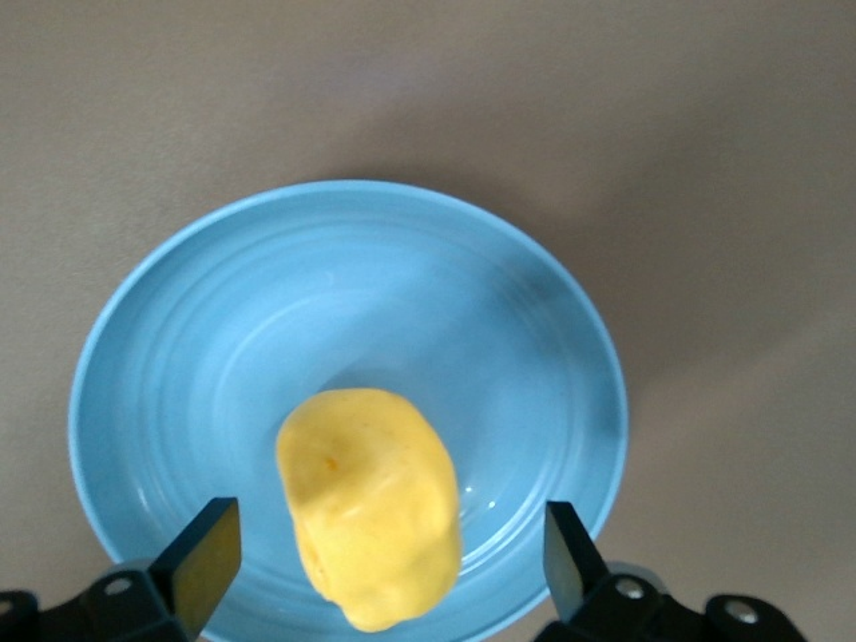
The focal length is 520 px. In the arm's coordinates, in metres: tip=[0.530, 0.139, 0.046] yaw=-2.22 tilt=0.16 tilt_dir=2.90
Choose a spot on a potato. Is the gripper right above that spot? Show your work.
Potato: at (372, 502)
Where the gripper would land: (396, 492)
Gap right in the image ≈ -0.008 m
Gap up in the image ≈ -0.002 m
Image right, in the arm's axes = (cos(yaw), sin(yaw)) = (cos(-2.22), sin(-2.22)) = (-0.605, -0.797)
Image up, in the arm's axes = (-sin(yaw), cos(yaw)) = (0.797, -0.605)
Move = gap right × image right + gap up × image up = -0.008 × (-0.605, -0.797) + (-0.002) × (0.797, -0.605) = (0.003, 0.008) m
New position = tip + move = (0.530, 0.139) + (0.003, 0.008) = (0.533, 0.147) m
Distance to move = √(0.003² + 0.008²) = 0.009 m
Lined up (within 0.02 m)? 0.009 < 0.02, so yes
